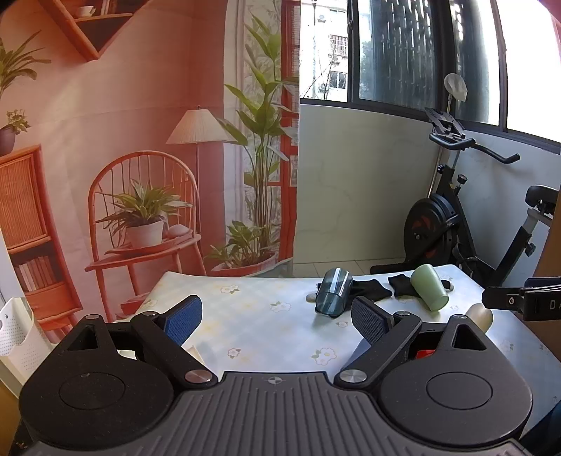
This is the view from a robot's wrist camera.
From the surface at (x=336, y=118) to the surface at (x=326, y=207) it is 52.1 cm.
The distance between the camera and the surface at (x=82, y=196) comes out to 63.3 cm.
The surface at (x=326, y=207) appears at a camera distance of 150.7 cm.
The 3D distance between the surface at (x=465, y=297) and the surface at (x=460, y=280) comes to 9.3 cm.
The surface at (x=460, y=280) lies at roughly 62.5 cm from the camera.
